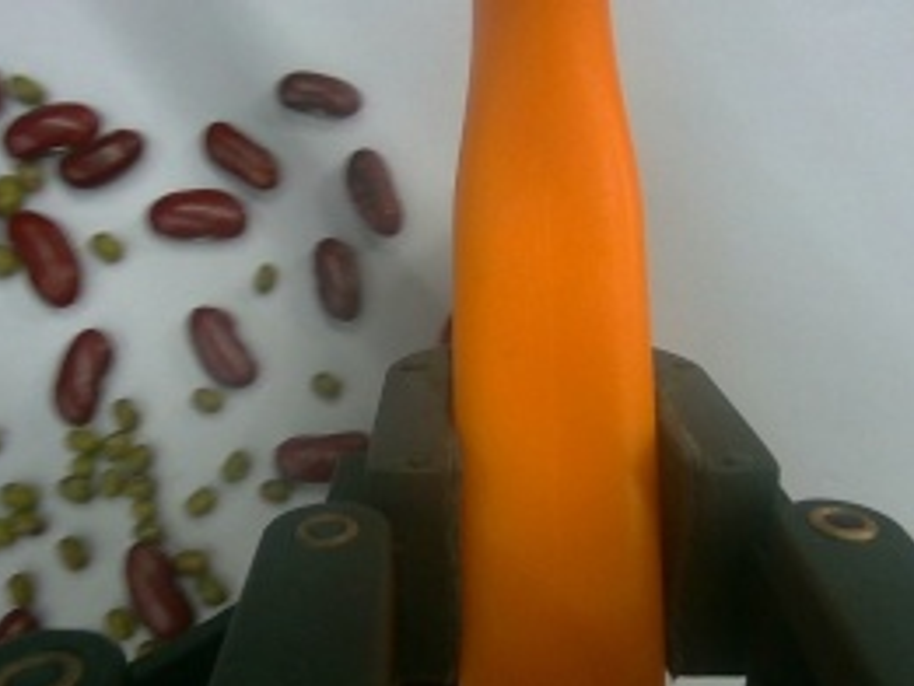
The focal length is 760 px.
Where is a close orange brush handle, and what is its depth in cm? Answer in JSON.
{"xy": [551, 355], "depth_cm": 7.3}
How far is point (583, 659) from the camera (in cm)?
7.3
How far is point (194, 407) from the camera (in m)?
0.13
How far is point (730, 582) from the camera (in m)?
0.08
